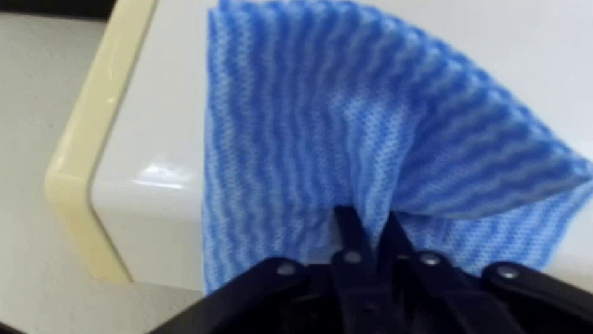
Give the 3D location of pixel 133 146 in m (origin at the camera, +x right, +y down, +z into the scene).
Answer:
(-0.068, -0.009, 0.193)

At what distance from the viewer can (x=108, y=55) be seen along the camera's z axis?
21.4cm

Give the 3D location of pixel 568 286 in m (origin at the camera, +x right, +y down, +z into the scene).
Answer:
(0.066, 0.029, 0.116)

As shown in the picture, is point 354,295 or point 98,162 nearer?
point 354,295

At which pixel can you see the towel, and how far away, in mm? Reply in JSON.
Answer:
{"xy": [287, 111], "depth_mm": 146}

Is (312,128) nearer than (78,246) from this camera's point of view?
Yes

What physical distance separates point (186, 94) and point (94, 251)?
8.6 cm

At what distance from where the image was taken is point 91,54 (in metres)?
0.61

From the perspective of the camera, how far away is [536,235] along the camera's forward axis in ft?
0.55

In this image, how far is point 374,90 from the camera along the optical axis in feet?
0.47

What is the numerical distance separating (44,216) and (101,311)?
125 millimetres

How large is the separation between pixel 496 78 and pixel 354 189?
0.10 metres

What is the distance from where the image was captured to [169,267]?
22.1 cm

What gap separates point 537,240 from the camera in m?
0.17

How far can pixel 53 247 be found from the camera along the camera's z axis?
41.4cm

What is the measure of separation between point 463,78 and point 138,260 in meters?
0.16

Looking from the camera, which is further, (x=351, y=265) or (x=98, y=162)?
(x=98, y=162)

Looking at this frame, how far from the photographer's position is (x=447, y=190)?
154 mm
